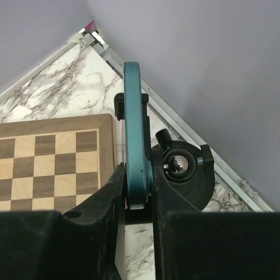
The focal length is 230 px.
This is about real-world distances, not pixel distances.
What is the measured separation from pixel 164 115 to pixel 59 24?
0.230m

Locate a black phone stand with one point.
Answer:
[187,169]

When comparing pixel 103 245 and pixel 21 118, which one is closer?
pixel 103 245

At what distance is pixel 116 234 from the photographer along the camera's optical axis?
0.269 feet

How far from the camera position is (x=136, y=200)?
109 millimetres

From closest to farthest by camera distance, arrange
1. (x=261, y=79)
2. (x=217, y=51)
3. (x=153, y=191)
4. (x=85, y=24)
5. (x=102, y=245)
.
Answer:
(x=102, y=245), (x=153, y=191), (x=261, y=79), (x=217, y=51), (x=85, y=24)

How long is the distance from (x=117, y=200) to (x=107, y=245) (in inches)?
0.97

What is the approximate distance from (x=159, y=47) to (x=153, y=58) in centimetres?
3.6

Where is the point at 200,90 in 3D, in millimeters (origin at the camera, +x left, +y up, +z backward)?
(-75, 61, -280)

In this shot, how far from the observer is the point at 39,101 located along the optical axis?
1.266 ft

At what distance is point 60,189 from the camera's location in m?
0.320

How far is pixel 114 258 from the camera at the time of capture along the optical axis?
0.079m

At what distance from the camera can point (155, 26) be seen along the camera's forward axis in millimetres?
264

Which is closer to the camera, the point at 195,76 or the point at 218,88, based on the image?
the point at 218,88

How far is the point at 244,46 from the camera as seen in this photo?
0.581 feet

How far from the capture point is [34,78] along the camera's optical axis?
39.9 centimetres

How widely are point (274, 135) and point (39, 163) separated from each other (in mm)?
301

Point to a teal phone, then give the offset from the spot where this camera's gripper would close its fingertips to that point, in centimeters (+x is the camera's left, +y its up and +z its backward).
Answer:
[136, 134], offset (0.2, 2.3, 4.0)

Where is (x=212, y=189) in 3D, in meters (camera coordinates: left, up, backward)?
(-0.099, -0.067, -0.306)
